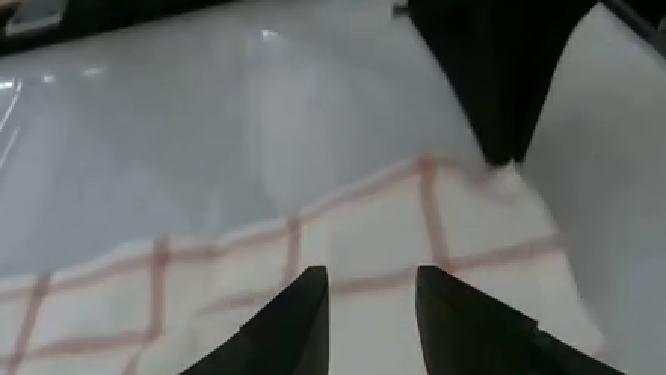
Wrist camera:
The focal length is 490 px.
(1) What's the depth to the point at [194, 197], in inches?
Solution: 10.6 in
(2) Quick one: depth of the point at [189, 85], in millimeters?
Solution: 353 mm
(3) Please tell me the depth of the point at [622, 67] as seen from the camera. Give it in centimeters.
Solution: 27.9 cm
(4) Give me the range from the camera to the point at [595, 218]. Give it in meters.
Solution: 0.212 m
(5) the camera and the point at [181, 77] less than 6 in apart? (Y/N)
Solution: N
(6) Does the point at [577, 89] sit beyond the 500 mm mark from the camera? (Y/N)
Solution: N
